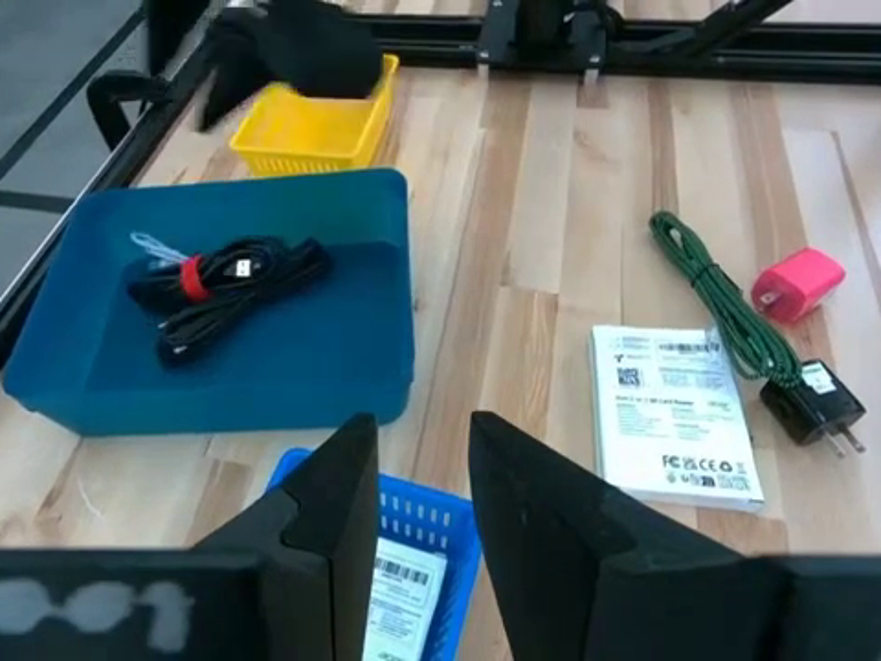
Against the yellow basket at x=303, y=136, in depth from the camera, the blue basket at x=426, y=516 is closer.
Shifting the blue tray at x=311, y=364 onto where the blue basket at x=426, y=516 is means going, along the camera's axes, 73 mm right, 75 mm down and 116 mm back.
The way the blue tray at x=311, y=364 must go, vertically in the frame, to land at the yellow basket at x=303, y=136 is up.
